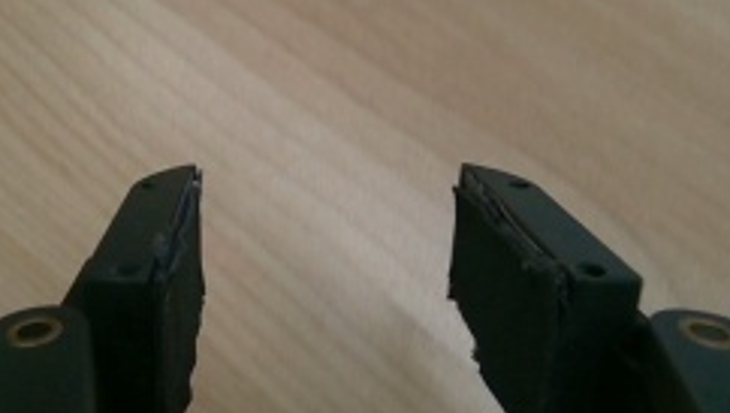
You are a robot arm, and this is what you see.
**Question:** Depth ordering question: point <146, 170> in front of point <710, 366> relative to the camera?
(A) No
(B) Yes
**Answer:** A

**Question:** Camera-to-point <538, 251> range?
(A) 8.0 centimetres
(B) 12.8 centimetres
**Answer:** A

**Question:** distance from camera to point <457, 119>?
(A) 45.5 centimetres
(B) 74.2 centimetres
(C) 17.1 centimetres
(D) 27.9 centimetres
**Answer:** C

